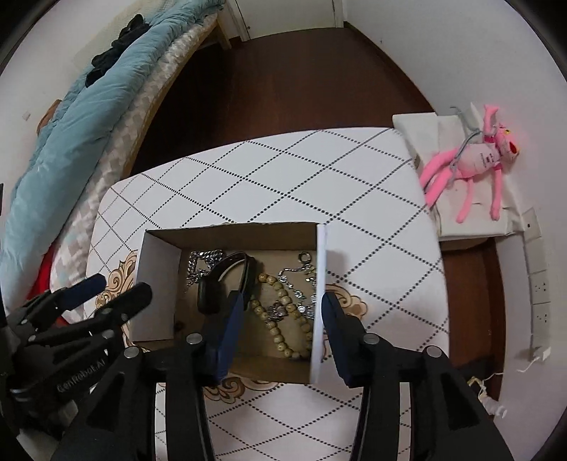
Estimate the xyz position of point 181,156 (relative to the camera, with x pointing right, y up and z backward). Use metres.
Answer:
(-0.493, 0.415, -0.940)

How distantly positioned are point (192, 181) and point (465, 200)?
63.6 centimetres

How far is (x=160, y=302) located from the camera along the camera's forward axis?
0.209 m

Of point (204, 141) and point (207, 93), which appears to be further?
point (207, 93)

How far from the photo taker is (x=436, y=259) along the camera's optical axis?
194 mm

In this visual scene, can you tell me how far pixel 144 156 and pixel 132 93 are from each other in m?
0.696

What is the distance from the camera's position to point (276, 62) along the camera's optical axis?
1.067 metres

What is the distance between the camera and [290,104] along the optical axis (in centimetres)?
90.6

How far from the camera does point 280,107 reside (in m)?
0.907

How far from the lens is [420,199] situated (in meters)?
0.216

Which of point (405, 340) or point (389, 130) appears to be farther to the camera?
point (389, 130)

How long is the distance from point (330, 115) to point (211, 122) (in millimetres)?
602

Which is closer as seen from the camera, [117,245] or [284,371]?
[284,371]

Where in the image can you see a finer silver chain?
(301, 280)

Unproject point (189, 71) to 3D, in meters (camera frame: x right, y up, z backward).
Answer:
(-0.765, 1.404, -1.282)

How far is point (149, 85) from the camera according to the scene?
0.497 metres

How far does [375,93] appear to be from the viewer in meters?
0.846

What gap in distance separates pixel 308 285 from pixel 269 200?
0.108 meters
